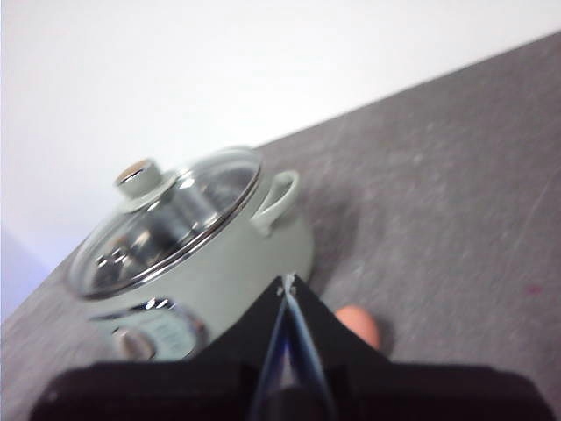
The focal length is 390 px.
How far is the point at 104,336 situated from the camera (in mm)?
365

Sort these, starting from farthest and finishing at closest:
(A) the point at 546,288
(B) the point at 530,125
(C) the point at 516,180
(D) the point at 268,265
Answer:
(B) the point at 530,125
(C) the point at 516,180
(D) the point at 268,265
(A) the point at 546,288

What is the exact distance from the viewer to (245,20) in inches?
29.55

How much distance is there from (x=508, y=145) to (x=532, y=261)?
0.617 feet

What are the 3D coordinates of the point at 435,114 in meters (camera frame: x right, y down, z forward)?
(0.226, -0.145, 0.606)

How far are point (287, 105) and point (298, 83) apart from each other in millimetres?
54

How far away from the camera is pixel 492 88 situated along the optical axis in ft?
1.911

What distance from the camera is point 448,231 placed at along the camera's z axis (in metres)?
0.395

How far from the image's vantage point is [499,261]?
13.25 inches

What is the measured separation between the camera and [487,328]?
0.967 feet

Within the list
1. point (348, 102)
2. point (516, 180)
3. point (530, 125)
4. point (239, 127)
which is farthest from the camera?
point (239, 127)

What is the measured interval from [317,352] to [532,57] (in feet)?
2.237

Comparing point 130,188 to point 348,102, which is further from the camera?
point 348,102

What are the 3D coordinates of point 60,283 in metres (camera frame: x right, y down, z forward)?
(-0.466, 0.153, 0.816)

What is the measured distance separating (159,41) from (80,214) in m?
0.665

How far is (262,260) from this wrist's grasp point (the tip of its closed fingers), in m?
0.228

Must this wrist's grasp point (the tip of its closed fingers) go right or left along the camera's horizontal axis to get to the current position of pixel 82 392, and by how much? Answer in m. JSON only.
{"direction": "left", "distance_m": 0.027}

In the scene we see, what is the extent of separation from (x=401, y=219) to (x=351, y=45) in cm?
42.6

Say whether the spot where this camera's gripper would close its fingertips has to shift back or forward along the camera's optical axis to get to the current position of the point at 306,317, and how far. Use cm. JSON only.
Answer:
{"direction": "back", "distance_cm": 3.4}

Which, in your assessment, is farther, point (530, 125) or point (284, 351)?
point (530, 125)

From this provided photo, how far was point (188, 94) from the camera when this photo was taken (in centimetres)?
87.8

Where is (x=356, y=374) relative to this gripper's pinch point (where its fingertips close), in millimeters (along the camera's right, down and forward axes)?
(10, -2, -77)

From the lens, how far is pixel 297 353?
10.7 centimetres

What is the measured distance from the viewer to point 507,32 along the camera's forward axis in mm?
655

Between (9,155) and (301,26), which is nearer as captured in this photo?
(301,26)

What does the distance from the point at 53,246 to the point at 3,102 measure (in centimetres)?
50.3

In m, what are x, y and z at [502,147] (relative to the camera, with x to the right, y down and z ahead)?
(0.248, -0.071, 0.458)
